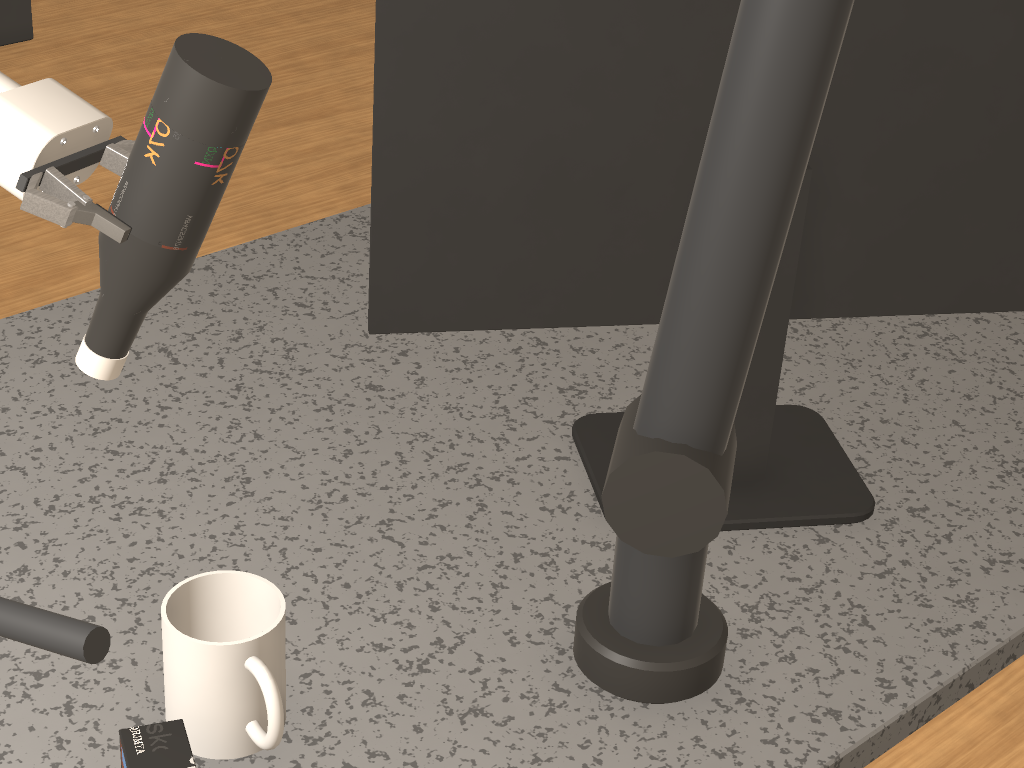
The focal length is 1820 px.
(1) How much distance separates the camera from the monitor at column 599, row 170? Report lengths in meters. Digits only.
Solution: 1.32
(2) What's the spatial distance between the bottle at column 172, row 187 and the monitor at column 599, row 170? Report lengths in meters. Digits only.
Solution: 0.37
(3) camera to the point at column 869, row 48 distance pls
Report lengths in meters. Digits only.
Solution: 1.31
